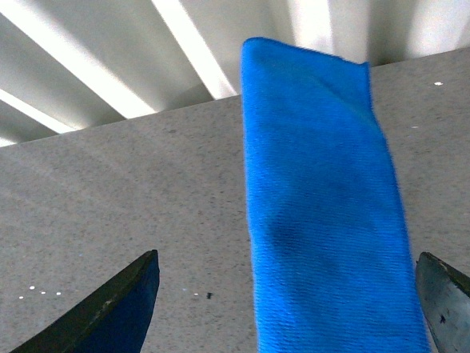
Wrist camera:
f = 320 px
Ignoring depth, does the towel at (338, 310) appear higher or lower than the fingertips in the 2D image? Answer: Lower.
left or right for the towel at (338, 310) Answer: right
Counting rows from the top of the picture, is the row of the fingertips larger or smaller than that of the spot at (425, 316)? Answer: Smaller.
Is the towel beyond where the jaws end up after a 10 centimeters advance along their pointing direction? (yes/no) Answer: No.
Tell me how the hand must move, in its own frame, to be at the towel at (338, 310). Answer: 4.4 centimeters to the right, 9.3 centimeters down, 6.1 centimeters forward.
